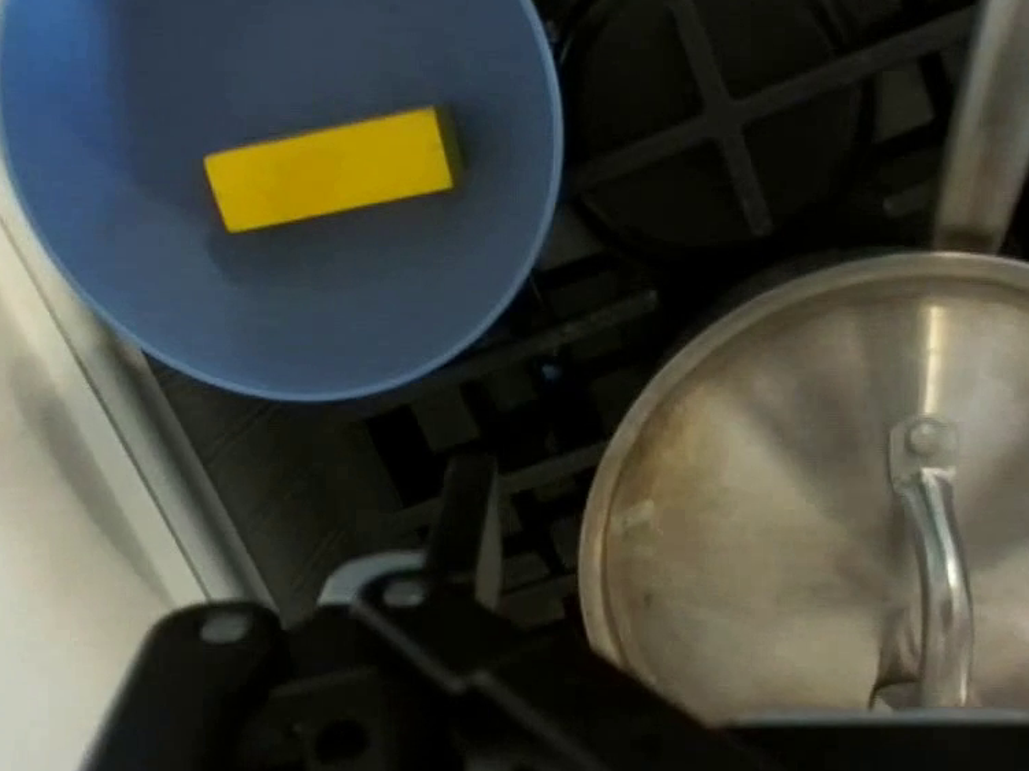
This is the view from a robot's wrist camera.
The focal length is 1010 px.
Query: Which way should the camera turn, right or left, for the yellow oblong block at x=332, y=169 to leave the frame before whatever is at the centre of the current view does?
Result: Right.
Query: After a horizontal flip of the picture, which one should I tell a viewer is the leftmost, the yellow oblong block at x=332, y=169 or the round metal lid at x=822, y=484?
Result: The round metal lid.
Query: Which direction, right or left, would a camera pan that heads away from the round metal lid at x=822, y=484?
Result: Left.
